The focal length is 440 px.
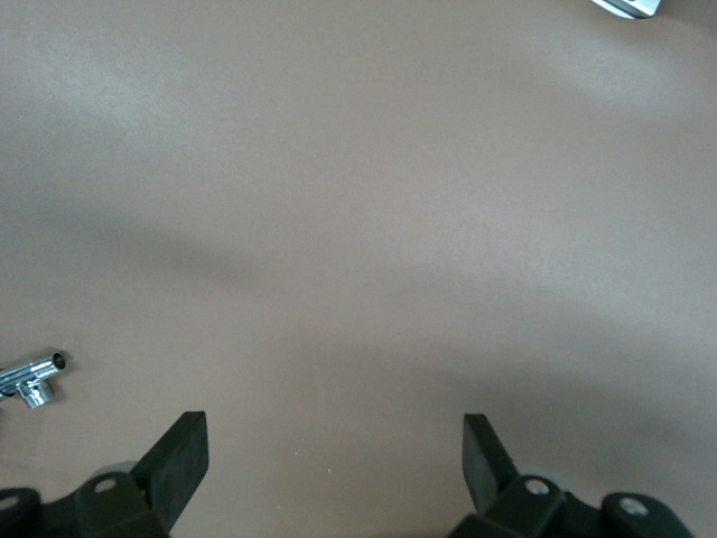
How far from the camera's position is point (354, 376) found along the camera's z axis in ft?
1.284

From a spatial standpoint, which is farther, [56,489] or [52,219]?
[56,489]

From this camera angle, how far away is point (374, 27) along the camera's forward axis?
34.2cm

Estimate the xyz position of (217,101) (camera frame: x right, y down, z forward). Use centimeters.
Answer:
(-11.3, -13.5, 33.9)

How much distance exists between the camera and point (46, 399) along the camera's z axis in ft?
1.158

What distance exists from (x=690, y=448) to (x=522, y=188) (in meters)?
0.329

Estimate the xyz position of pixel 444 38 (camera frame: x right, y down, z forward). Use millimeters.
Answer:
(67, -190, 349)

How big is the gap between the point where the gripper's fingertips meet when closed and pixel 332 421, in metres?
0.245

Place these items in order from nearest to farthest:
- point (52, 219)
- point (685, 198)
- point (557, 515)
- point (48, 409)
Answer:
point (557, 515), point (52, 219), point (48, 409), point (685, 198)

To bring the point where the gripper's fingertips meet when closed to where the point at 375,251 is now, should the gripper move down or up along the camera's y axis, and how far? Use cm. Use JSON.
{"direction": "up", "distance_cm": 8.1}

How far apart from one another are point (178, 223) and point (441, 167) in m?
0.223

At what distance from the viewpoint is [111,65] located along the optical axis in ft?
1.073

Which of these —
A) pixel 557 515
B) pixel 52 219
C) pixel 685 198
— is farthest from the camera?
pixel 685 198

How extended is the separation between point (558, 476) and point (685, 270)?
0.773 ft

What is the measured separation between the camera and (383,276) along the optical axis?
0.378 meters

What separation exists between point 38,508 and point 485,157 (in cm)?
35.9

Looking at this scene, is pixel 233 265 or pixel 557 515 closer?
pixel 557 515

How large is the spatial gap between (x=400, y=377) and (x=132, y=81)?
1.076 feet

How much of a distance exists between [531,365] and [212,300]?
0.297m

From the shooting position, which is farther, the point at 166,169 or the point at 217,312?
the point at 217,312

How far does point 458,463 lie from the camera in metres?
0.419

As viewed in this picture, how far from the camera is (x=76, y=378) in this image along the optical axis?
14.36 inches

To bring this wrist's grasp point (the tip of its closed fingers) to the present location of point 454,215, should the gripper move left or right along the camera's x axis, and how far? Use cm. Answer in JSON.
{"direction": "right", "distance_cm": 9.0}

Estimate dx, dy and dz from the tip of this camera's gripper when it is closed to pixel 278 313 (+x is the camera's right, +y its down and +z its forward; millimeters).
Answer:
(-62, -28, 210)

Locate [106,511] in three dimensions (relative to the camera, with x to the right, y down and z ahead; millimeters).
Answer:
(-56, 52, 94)

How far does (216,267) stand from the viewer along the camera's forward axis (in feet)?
1.186

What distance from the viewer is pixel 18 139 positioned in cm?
32.9
